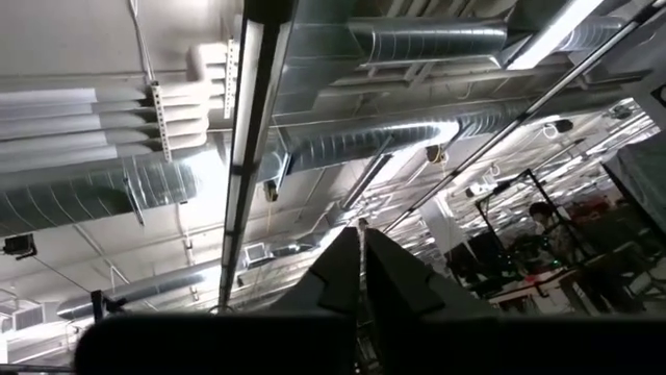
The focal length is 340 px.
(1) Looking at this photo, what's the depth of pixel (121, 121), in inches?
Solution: 79.9
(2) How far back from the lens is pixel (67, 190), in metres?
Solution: 2.431
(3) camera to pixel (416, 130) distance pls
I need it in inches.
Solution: 132.7
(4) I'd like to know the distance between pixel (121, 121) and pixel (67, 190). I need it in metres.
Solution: 0.867
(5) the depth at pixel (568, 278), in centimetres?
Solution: 295.1
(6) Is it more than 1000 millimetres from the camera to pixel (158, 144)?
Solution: yes
